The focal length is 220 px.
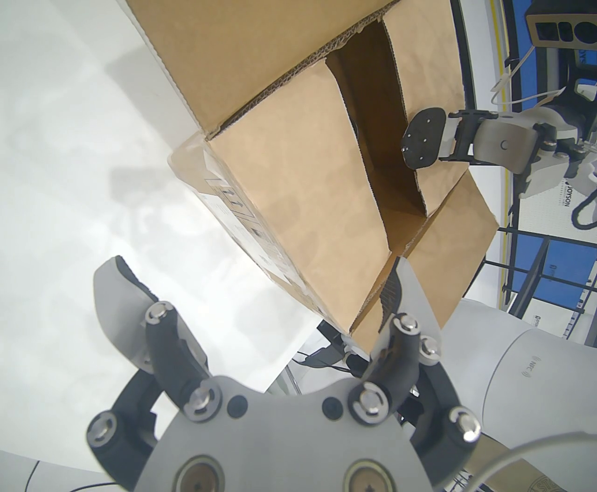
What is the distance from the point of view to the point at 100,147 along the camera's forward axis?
0.656 ft

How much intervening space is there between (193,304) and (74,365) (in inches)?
5.65

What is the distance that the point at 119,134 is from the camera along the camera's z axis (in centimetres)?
20.6

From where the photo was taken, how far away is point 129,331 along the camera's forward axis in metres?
0.073

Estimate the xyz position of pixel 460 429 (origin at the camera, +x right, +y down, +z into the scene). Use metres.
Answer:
(0.051, 0.052, 0.059)

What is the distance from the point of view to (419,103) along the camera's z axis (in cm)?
22.2

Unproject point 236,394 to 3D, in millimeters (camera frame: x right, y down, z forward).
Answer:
(-14, 40, 61)

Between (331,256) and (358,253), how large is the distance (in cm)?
4.4

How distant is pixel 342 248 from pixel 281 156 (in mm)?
104

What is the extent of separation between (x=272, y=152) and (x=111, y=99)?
0.179m

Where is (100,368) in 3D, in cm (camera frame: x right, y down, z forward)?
(-22.0, 14.1, 25.0)

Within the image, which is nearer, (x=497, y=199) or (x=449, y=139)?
(x=449, y=139)

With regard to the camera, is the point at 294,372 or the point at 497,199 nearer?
the point at 294,372

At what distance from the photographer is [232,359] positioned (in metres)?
0.356

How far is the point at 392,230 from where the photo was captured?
306 millimetres

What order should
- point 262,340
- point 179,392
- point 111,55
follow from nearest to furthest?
point 179,392, point 111,55, point 262,340

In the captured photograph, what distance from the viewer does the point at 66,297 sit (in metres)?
0.215

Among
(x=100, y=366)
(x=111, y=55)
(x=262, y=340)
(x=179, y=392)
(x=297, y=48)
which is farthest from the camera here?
(x=262, y=340)

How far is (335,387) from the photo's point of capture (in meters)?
0.063

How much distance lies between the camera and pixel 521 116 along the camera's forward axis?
182mm

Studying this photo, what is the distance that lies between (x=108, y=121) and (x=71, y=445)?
1.281 ft

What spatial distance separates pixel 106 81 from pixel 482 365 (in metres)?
0.641

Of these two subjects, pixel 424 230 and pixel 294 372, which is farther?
pixel 294 372
